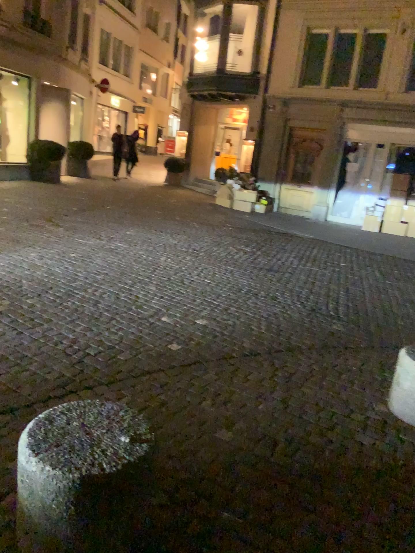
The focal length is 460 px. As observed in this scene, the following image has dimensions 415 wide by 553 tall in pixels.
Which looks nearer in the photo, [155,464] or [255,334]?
[155,464]

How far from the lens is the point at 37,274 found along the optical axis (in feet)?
15.0

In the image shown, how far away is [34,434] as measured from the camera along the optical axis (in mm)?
1607

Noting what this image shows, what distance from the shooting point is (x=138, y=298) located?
14.4 feet

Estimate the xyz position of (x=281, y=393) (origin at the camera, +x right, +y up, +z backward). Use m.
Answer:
(0.48, -0.79, -2.96)

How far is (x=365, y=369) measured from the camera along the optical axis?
11.5ft

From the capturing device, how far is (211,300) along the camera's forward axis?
4660mm

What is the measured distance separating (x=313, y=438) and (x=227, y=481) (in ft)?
2.13

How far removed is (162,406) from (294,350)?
1454 mm

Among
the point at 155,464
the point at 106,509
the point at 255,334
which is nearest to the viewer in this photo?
the point at 106,509

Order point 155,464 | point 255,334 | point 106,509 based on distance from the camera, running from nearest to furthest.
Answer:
1. point 106,509
2. point 155,464
3. point 255,334

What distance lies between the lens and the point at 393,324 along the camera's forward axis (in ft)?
15.5

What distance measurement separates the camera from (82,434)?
64.5 inches

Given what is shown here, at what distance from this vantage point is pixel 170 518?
179 cm

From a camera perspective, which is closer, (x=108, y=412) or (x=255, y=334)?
(x=108, y=412)

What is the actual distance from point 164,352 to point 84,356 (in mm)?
576

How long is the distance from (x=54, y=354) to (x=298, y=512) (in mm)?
1878

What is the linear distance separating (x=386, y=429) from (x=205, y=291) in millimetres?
2559

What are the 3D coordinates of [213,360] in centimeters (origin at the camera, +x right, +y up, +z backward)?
(5, -66, -333)

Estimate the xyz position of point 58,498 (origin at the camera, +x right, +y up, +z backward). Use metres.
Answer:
(-0.48, -0.74, -1.47)

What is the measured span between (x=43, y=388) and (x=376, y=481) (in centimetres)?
185

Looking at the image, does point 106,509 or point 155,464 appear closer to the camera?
point 106,509

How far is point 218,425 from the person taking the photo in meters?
2.50
